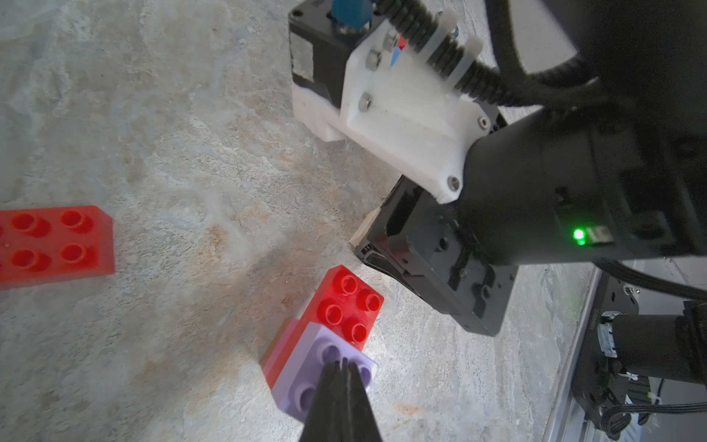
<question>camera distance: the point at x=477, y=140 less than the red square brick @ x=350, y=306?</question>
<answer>Yes.</answer>
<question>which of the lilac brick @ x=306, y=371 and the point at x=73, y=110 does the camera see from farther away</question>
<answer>point at x=73, y=110</answer>
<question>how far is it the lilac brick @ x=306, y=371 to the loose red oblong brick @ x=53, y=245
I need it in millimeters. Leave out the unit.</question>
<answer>124</answer>
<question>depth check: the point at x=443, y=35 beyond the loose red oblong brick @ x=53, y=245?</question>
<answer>No.</answer>
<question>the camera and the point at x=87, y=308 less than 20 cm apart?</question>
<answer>Yes.</answer>
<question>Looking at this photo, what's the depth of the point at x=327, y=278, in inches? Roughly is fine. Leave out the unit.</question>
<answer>6</answer>
